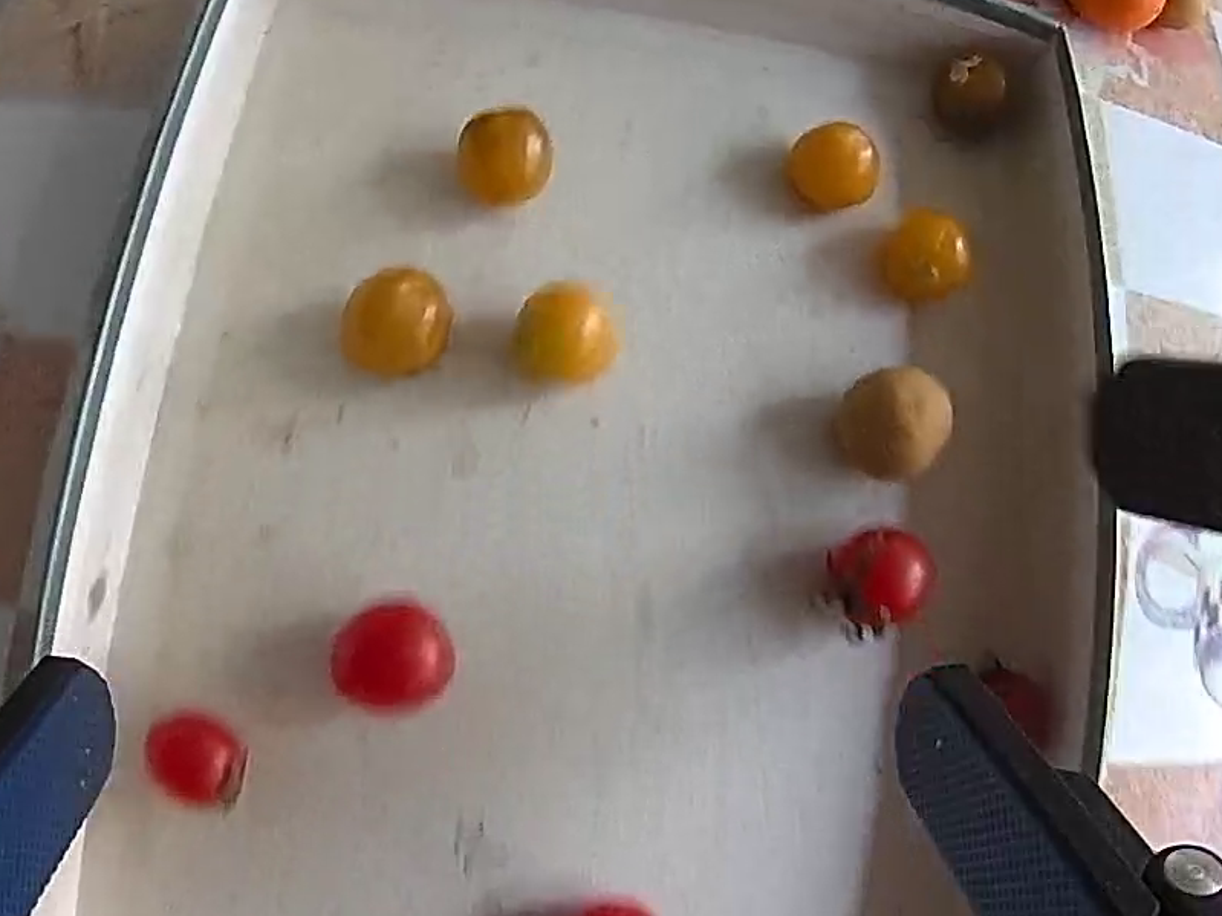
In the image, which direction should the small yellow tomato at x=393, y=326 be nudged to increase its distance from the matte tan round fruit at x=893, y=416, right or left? left
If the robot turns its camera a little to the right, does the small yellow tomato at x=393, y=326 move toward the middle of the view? no
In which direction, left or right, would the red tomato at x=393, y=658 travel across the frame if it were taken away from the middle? left
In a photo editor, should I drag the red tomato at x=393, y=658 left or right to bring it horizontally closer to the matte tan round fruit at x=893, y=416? right
